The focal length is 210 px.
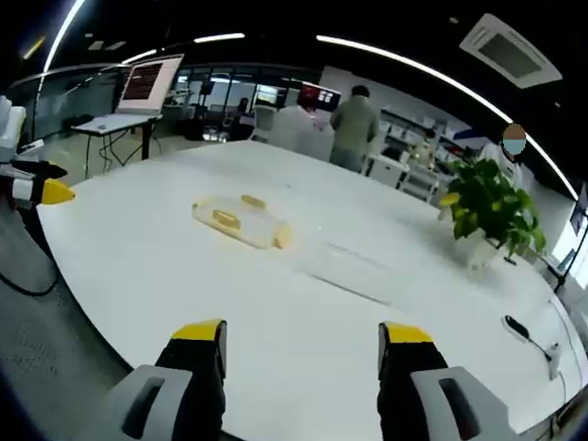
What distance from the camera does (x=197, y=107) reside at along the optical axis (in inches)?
173.38

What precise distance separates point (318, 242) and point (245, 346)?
260mm

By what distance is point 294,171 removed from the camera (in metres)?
0.829

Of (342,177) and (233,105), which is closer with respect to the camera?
(342,177)

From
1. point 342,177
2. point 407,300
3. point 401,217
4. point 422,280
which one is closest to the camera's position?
point 407,300

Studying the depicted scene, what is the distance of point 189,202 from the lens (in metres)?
0.425

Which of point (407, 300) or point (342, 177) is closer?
point (407, 300)

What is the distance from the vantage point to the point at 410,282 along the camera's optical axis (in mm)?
365

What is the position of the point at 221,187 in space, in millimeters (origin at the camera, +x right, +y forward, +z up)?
(-188, 529, 86)

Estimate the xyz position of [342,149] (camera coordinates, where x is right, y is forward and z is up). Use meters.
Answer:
(0.572, 2.405, 0.853)

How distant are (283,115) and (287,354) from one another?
1554 mm

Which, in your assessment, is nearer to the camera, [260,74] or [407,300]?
[407,300]

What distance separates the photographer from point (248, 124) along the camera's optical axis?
468.8cm

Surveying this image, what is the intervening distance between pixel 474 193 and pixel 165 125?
5.640m

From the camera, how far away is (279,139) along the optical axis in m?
1.489

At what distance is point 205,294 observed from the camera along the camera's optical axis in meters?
0.240

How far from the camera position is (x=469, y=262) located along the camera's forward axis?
444 mm

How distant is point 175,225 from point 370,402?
396 millimetres

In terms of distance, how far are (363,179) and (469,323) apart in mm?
879

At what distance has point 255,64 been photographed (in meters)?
4.324

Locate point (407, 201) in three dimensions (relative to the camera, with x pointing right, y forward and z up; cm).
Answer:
(54.5, 93.0, 9.5)

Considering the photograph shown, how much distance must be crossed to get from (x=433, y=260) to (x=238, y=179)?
59.2 cm

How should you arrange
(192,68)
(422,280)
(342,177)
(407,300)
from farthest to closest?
(192,68) → (342,177) → (422,280) → (407,300)
